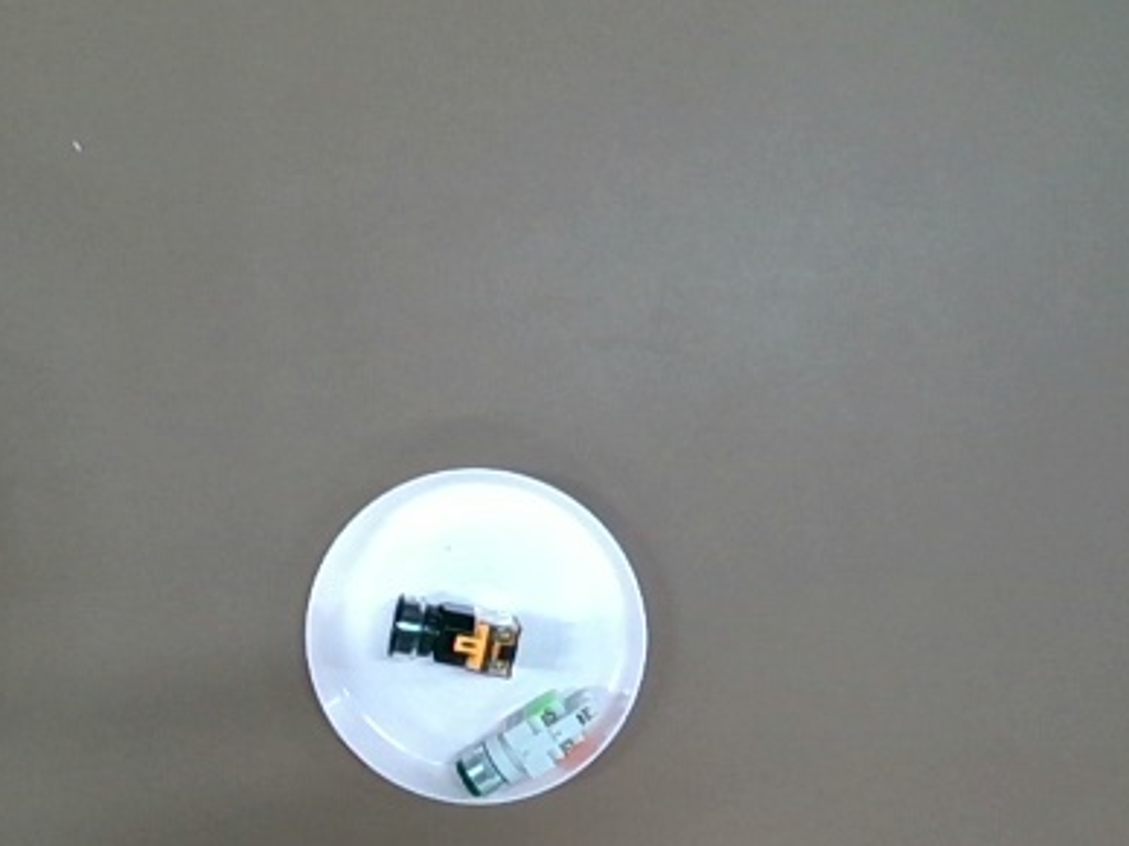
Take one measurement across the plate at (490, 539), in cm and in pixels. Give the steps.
True span ≈ 18.4 cm
Edge pixels: (306, 636), (644, 636)
Span in pixels = 644 - 306 = 338 px
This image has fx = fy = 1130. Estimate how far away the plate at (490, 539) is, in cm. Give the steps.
Distance from the camera = focal length × true span / span in pixels = 1130 × 18.4 / 338 = 61.5 cm
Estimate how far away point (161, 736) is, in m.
0.630
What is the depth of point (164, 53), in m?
0.586
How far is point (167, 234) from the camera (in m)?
0.597
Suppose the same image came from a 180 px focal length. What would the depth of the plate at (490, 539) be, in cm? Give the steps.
Distance from the camera = focal length × true span / span in pixels = 180 × 18.4 / 338 = 9.8 cm
